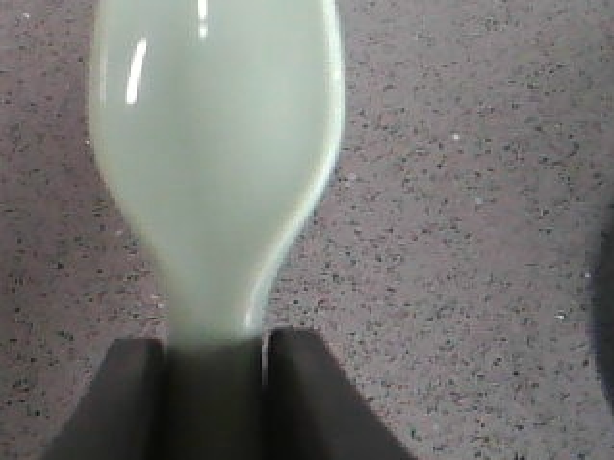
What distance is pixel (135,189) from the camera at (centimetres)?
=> 12 centimeters
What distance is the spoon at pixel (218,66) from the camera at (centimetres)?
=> 13 centimeters
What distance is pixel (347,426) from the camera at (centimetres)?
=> 10 centimeters
